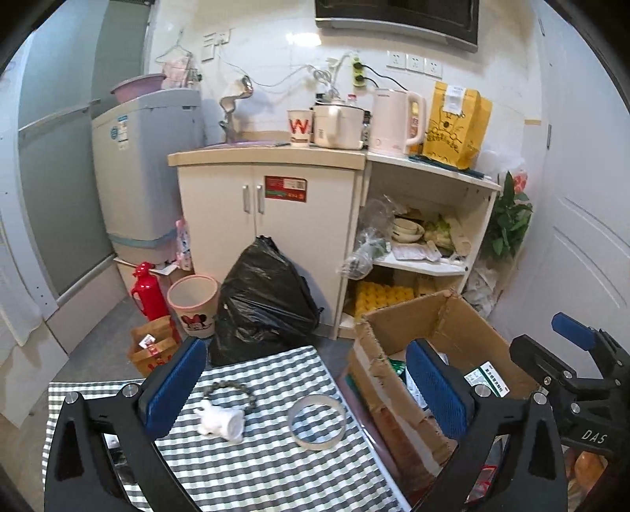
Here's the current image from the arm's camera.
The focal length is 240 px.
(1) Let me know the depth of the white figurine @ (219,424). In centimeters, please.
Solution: The camera is 25.6 cm from the white figurine @ (219,424).
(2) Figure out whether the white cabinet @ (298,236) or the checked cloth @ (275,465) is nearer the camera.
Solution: Closer: the checked cloth
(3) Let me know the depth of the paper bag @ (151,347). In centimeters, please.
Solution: Depth: 69.6 cm.
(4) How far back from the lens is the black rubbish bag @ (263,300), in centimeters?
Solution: The depth is 84.4 cm.
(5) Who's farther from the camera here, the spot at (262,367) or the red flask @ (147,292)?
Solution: The red flask @ (147,292) lies farther out.
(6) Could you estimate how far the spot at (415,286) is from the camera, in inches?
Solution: I'd estimate 46.8 in.
